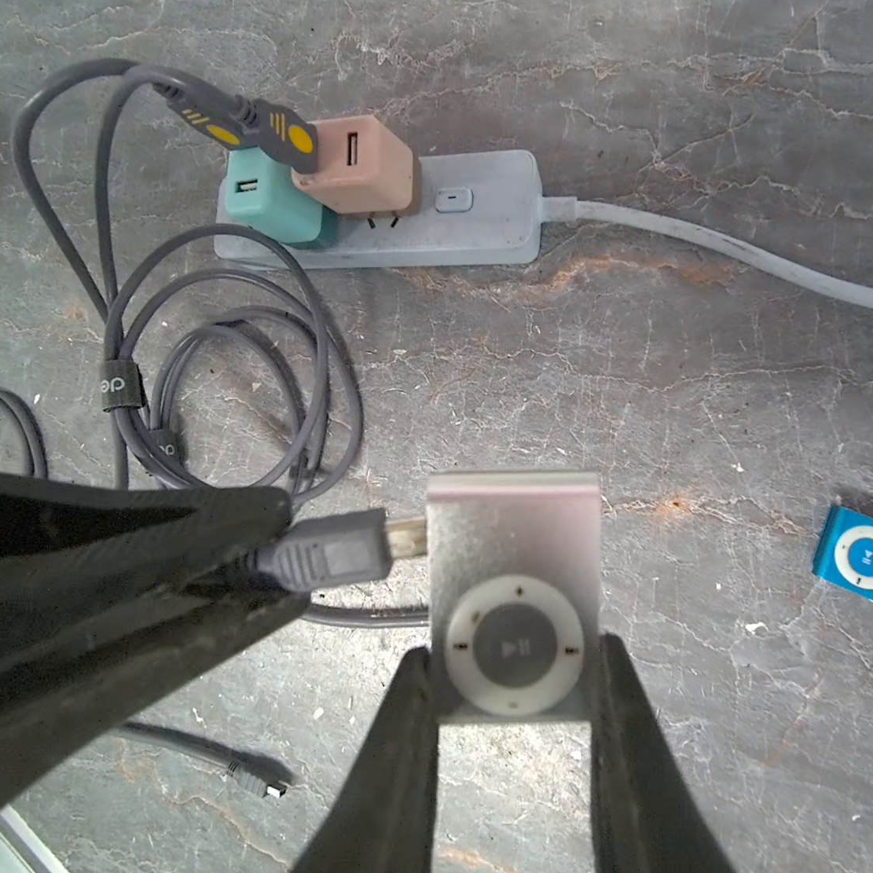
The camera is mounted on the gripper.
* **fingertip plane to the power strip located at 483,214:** 7.4 inches
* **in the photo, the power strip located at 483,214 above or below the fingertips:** Above
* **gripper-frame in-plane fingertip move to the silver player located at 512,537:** Right by 0.1 inches, up by 1.1 inches
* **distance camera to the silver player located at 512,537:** 3.4 inches
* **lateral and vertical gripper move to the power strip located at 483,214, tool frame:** Left by 0.4 inches, up by 1.9 inches
